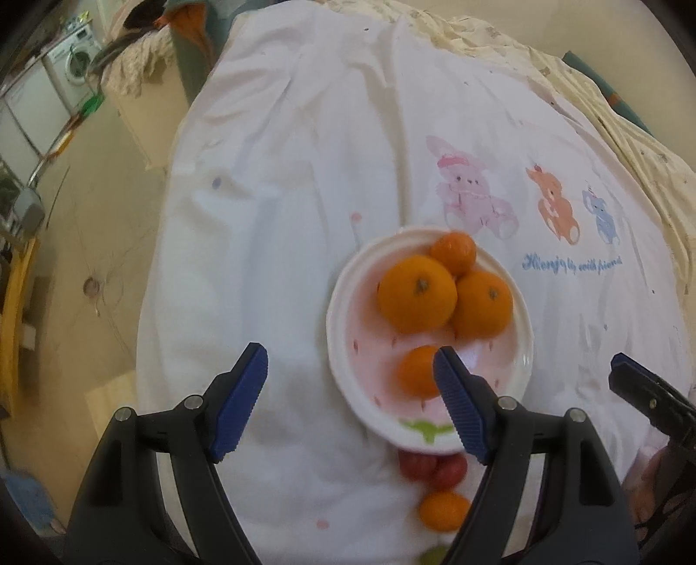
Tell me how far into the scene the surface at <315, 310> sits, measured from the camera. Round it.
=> 21cm
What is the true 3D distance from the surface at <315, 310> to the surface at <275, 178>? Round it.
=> 13cm
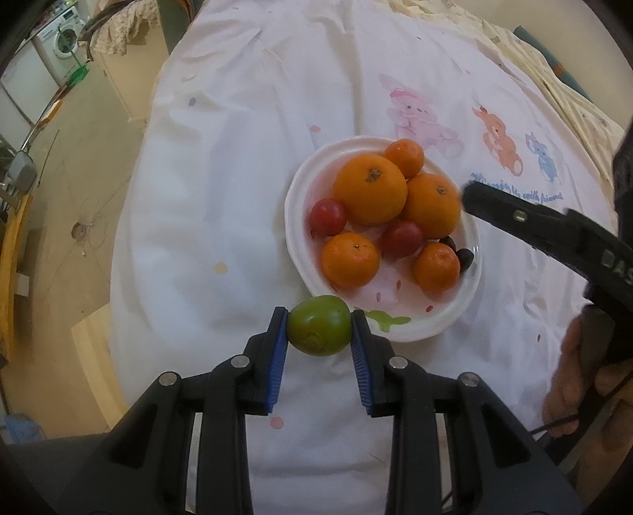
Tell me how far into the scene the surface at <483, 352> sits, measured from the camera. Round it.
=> 20cm
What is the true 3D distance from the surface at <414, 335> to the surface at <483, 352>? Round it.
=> 11cm
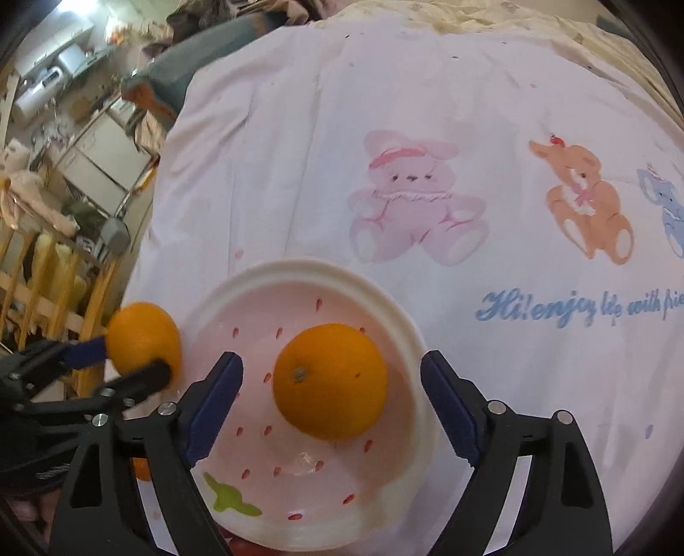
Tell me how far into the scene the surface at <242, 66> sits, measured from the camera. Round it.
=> 33cm
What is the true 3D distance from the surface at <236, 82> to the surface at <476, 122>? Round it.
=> 39cm
